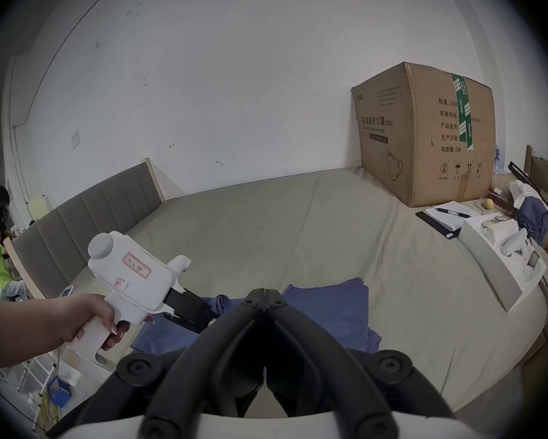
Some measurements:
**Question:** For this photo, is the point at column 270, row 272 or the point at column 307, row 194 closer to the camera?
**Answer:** the point at column 270, row 272

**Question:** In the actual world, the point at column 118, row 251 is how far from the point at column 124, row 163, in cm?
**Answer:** 160.6 centimetres

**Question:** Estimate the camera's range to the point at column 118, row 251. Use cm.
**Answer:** 16.0 centimetres

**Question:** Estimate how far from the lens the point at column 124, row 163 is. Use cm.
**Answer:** 118.9 centimetres

